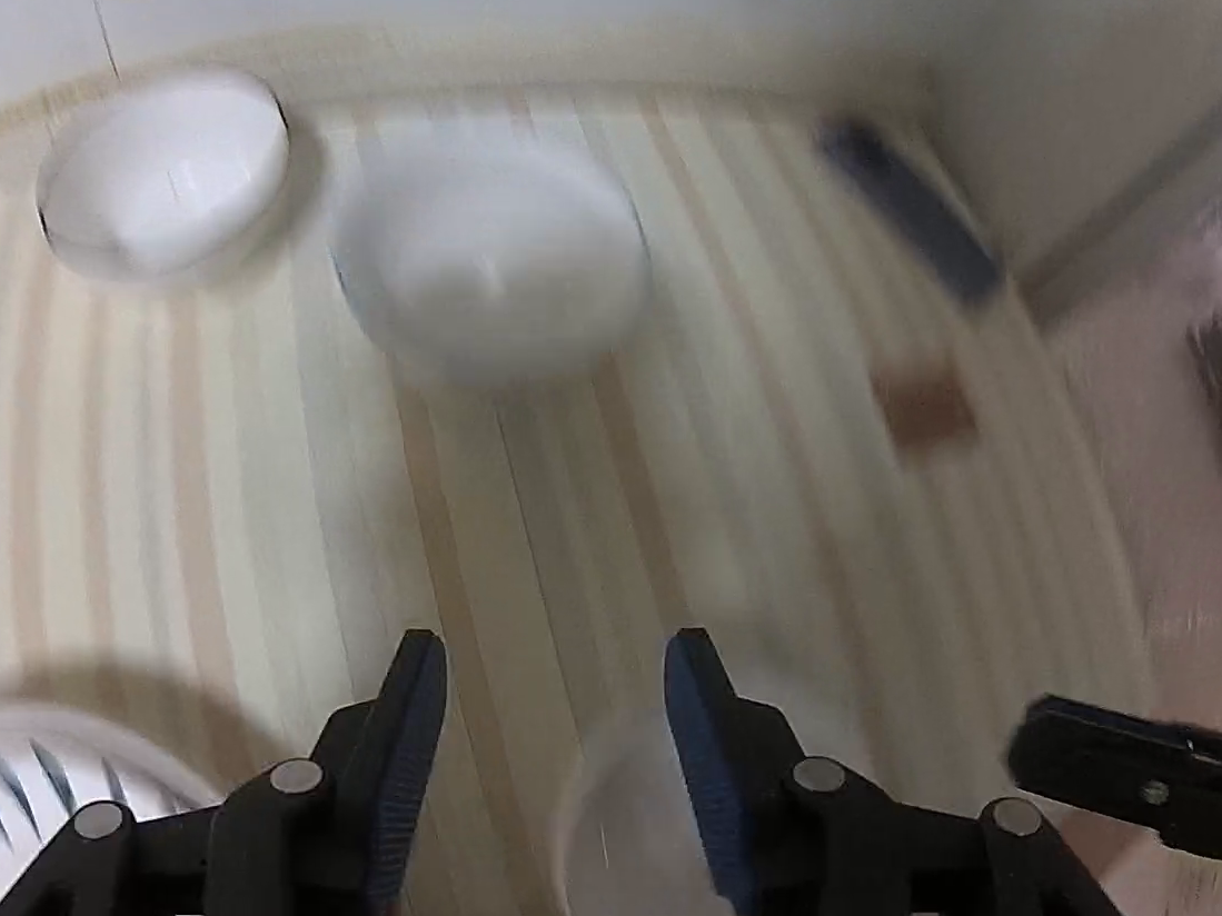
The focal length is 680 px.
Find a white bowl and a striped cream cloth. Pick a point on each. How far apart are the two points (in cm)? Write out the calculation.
White bowl: at (487, 261), depth ≈ 30.7 cm
Striped cream cloth: at (30, 491), depth ≈ 22.7 cm
Offset across the image ≈ 21.8 cm
Depth offset = 30.7 - 22.7 = 8.0 cm
Straight-line distance = √(offset across the image² + depth offset²) = √(21.8² + 8.0²) = 23.2 cm
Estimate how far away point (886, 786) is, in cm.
26.0
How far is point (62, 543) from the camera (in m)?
0.224
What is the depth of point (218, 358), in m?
0.267
